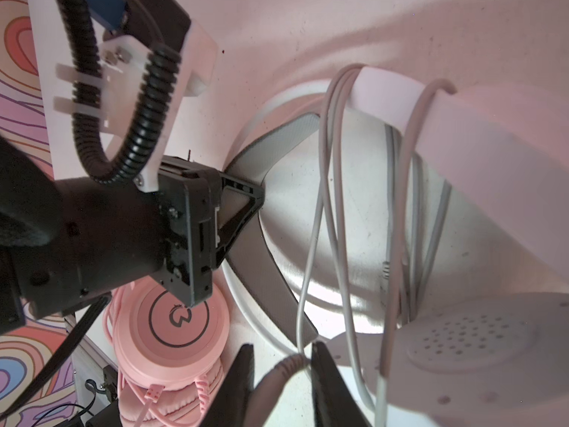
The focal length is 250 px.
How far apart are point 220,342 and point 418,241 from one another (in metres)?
0.189

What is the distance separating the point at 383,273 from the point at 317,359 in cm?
11.1

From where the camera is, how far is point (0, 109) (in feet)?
1.526

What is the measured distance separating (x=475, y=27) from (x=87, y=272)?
0.226 metres

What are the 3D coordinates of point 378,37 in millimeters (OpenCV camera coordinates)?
(59, -103, 157)

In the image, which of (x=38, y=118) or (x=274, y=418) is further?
(x=38, y=118)

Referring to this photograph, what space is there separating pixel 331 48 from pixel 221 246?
149mm

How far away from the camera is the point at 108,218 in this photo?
123mm

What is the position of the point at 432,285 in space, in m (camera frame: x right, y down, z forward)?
(0.096, 0.044, 0.165)

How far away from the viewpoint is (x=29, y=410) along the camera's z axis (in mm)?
579

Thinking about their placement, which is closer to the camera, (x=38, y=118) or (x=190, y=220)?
(x=190, y=220)

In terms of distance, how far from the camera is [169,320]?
0.224 meters

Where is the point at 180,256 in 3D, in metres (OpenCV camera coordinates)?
(-0.055, 0.021, 0.134)

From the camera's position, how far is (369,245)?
183mm

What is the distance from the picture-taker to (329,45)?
0.569 ft

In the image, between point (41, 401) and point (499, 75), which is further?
point (41, 401)

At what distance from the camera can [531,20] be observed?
122 millimetres

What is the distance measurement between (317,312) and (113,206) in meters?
0.167

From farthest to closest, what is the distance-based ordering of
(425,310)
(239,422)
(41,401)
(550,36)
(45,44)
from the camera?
1. (41,401)
2. (45,44)
3. (425,310)
4. (550,36)
5. (239,422)

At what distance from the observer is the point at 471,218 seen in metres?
0.148

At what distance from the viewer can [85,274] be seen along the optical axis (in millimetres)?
117

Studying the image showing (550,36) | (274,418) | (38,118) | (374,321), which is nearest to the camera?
(550,36)

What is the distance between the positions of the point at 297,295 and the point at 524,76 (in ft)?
0.644
